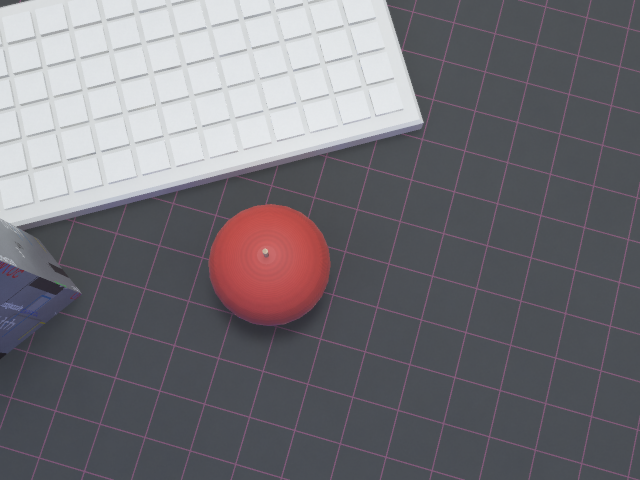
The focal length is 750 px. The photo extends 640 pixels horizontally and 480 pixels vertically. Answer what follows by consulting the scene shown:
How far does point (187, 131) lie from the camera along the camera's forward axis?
0.419 metres

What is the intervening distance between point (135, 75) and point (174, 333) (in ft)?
0.478

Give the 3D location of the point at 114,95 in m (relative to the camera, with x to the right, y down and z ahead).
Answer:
(-0.115, -0.081, 0.420)

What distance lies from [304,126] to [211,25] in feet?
0.262

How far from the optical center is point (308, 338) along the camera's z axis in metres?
0.411

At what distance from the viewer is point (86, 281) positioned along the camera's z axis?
416 millimetres

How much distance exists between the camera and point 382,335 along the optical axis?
1.351ft

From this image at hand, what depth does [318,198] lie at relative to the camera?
42.7 cm

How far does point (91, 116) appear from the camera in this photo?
420 millimetres

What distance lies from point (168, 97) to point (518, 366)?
24.3 cm

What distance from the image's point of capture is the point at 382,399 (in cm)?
40.5

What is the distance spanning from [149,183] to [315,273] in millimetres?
112

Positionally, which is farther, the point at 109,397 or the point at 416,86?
the point at 416,86

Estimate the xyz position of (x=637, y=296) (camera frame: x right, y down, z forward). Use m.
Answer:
(0.176, 0.031, 0.417)

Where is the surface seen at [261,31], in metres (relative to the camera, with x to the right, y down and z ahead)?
(-0.033, -0.118, 0.428)

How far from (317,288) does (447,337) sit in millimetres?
86

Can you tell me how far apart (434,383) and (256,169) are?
0.154 metres

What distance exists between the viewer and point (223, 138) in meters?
0.415

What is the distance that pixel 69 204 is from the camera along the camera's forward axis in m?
0.410
